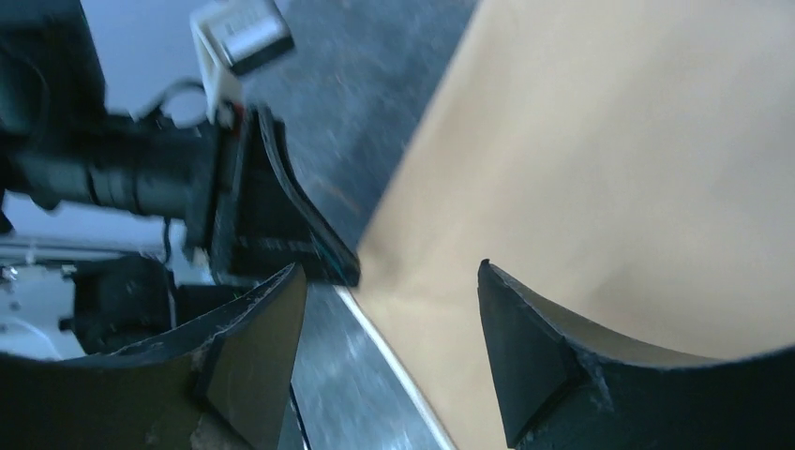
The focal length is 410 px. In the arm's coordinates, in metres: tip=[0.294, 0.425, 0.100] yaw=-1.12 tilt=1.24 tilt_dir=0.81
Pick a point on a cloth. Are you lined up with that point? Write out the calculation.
Cloth: pixel (597, 171)
Where the gripper would land if it went straight down: (516, 282)
Error right in the image ≈ 0.046 m
Error up in the image ≈ 0.049 m
Image right, in the arm's axes = (cos(yaw), sin(yaw)) = (cos(-1.12), sin(-1.12)) = (0.436, -0.900)
Image up, in the arm's axes = (-sin(yaw), cos(yaw)) = (0.900, 0.436)
Move = error right × image right + error up × image up = 0.046 × (0.436, -0.900) + 0.049 × (0.900, 0.436) = (0.064, -0.020) m
New position = tip + move = (0.294, 0.425) + (0.064, -0.020) = (0.358, 0.405) m
Length of the move = √(0.064² + (-0.020)²) = 0.067 m
Lined up (within 0.02 m)? 0.067 ≥ 0.02, so no
